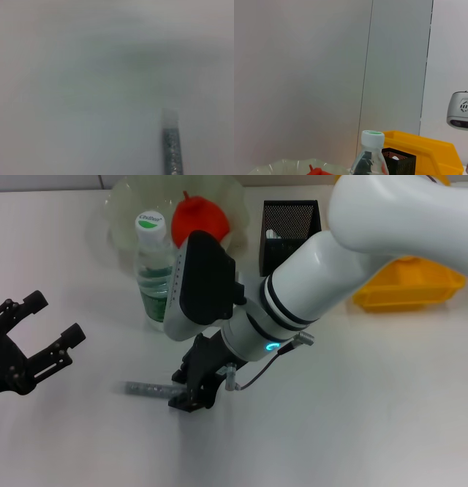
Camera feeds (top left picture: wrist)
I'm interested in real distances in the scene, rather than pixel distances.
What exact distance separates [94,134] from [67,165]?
1.35 inches

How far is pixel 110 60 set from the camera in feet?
0.891

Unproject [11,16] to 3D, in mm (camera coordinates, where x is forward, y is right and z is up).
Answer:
(317, -130, 88)

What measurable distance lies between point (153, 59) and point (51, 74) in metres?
0.108

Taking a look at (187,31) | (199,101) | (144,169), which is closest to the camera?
(144,169)

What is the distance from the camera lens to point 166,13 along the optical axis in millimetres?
306

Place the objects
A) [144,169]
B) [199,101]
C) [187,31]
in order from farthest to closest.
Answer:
[187,31], [199,101], [144,169]

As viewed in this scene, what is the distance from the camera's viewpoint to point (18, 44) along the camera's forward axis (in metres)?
0.290

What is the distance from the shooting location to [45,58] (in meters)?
0.277

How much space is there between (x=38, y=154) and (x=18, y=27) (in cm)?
16.4

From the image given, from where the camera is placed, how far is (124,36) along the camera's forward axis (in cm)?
28.9

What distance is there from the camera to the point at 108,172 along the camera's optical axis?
207mm

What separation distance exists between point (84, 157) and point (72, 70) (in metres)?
0.094

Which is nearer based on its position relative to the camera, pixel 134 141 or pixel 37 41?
pixel 134 141

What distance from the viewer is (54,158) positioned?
0.216 meters

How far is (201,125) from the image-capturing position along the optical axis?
226 millimetres

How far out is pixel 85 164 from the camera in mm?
211

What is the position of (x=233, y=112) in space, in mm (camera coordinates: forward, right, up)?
(231, 105, -22)

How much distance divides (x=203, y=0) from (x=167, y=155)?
0.204 meters

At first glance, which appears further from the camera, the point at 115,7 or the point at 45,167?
the point at 115,7

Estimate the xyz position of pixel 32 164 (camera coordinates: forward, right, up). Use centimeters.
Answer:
(21.4, -7.1, -6.5)

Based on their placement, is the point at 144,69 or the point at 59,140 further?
the point at 144,69

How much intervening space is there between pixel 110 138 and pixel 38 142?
0.209ft
